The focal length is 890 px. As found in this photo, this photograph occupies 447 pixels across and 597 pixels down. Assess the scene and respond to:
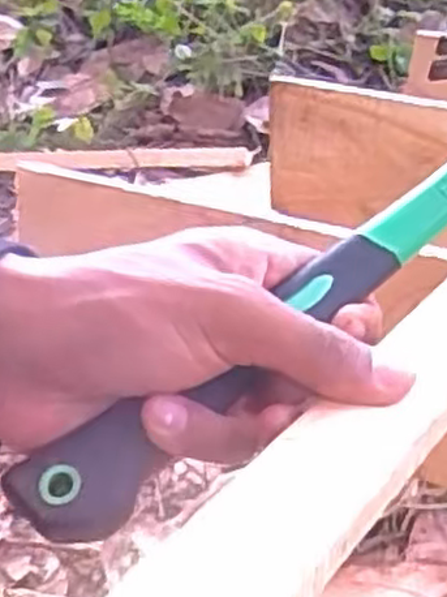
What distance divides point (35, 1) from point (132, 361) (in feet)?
3.96

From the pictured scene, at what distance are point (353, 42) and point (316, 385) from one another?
0.95 meters

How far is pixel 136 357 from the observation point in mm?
261

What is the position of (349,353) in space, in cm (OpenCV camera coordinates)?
(3.8, 1.7, 26.8)

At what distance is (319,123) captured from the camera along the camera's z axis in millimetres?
726

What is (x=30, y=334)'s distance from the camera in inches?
10.28

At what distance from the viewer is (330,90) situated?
0.71 metres

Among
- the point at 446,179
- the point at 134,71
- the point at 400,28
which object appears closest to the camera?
the point at 446,179

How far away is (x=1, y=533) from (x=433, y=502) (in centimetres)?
29.5

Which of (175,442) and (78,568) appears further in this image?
(78,568)

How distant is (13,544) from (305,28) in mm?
780

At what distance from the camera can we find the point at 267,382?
0.29 metres

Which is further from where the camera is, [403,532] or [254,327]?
[403,532]

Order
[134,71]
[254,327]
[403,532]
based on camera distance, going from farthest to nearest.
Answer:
[134,71]
[403,532]
[254,327]

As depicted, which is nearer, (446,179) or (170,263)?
(170,263)

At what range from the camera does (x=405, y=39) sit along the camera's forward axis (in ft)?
3.69

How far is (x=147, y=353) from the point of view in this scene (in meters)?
0.26

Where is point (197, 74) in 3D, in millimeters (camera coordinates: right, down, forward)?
(-33, -276, 1083)

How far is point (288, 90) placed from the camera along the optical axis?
723mm

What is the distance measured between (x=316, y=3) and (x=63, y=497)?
1062 millimetres

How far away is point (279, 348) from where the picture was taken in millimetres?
264

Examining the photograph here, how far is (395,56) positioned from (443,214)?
833mm

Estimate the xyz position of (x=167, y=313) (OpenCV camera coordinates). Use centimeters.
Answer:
(-1.6, 0.4, 25.6)
